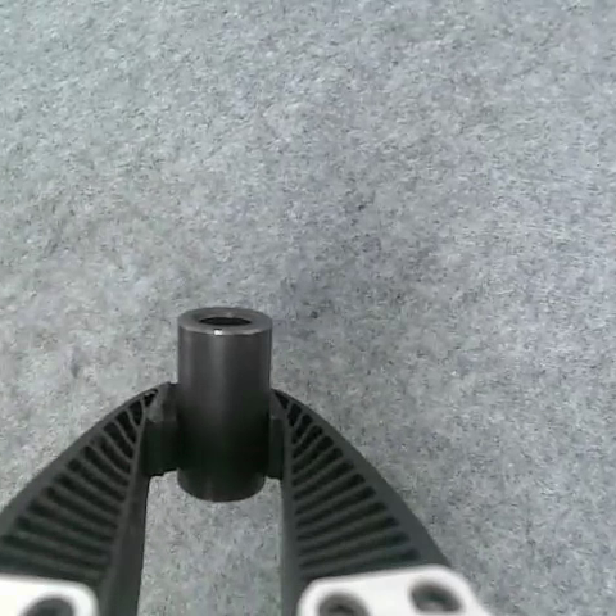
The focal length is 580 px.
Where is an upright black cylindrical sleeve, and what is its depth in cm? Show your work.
Pixel: (223, 366)
Edges: (223, 307), (223, 501)
Size in the image = 501 − 307 = 194 px
Real size ≈ 4.3 cm
Distance = focal length × real size / size in the image = 580 × 4.3 / 194 = 12.9 cm
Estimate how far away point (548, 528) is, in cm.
19.3
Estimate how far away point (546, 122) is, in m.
0.256
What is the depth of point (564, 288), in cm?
22.5
